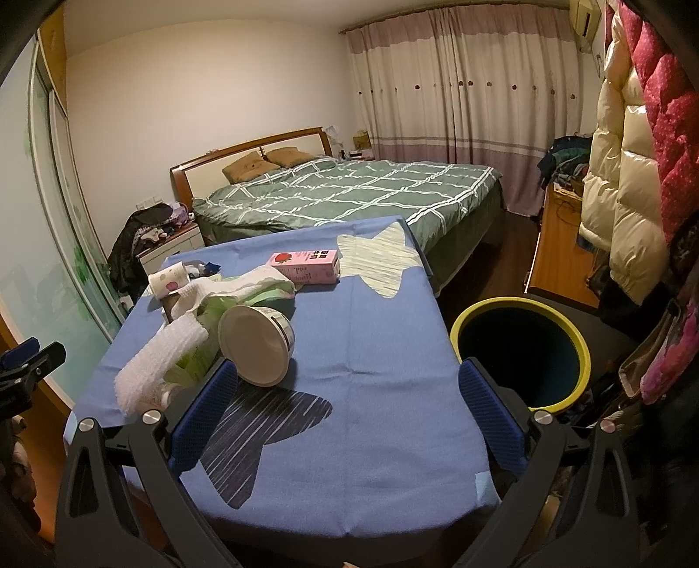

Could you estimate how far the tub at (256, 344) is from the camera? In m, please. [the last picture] 0.267 m or so.
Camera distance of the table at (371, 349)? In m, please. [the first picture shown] Maybe 0.310 m.
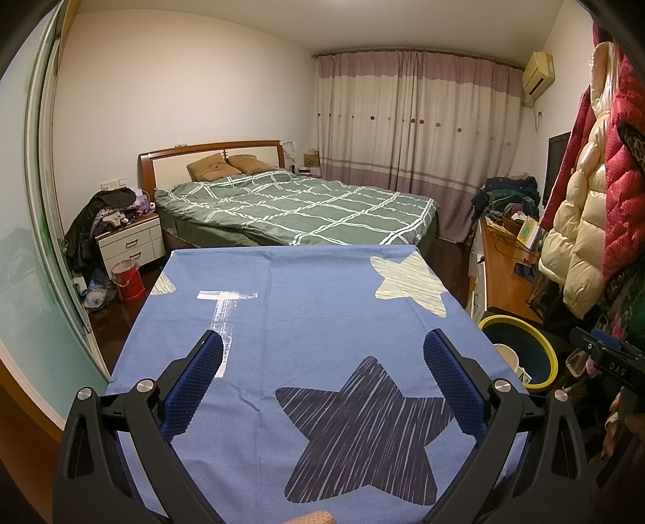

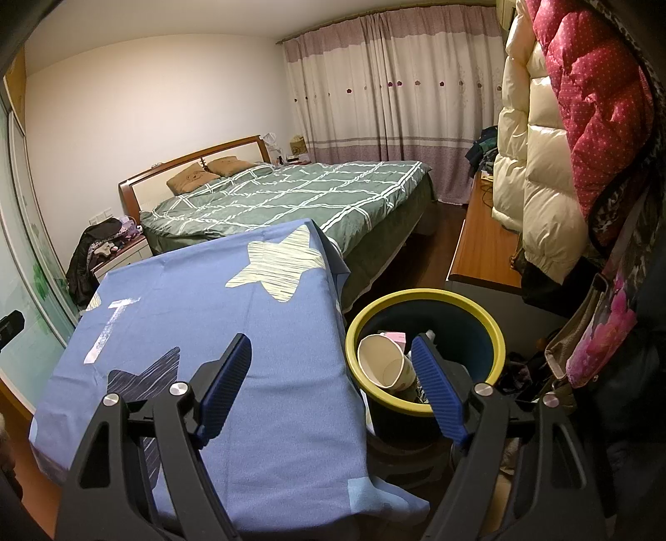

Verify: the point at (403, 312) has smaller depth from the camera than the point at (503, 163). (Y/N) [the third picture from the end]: Y.
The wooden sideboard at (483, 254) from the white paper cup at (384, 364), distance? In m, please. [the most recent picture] Somewhere around 0.598 m.
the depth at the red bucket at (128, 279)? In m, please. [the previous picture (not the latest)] Its depth is about 1.420 m.
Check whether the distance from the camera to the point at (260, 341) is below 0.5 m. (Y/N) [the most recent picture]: Y.
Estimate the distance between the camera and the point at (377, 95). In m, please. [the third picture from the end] The depth is 2.843 m.
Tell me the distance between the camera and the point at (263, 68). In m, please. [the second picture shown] Close to 2.351 m.
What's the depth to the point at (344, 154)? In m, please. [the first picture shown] The camera is 3.375 m from the point at (344, 154).
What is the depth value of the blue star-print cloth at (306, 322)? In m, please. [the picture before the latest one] Its depth is about 0.392 m.
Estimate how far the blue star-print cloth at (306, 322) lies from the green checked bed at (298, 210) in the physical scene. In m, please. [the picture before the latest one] I'd say 1.285 m.
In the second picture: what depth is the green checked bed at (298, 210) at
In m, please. 1.589 m from the camera.
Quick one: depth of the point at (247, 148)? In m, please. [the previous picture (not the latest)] Roughly 2.641 m from the viewpoint.
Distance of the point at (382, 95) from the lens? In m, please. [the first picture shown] Approximately 2.798 m.
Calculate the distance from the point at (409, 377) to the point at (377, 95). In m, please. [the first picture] Best guess: 3.658 m.
